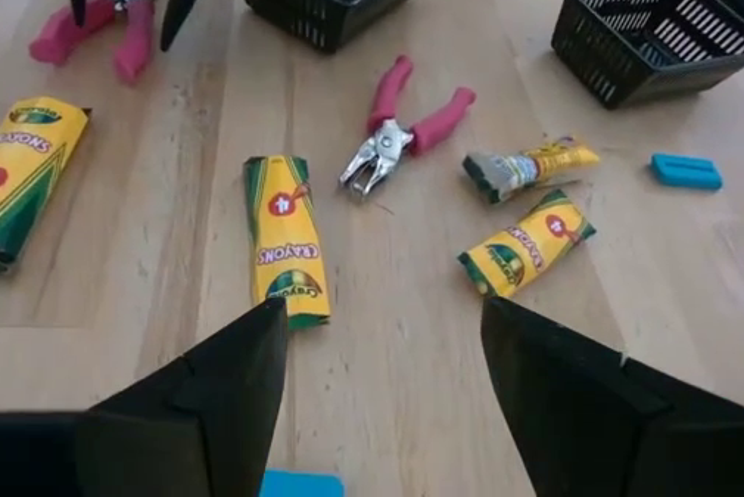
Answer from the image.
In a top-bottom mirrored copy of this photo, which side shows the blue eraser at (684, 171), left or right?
right
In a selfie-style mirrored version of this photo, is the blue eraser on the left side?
yes
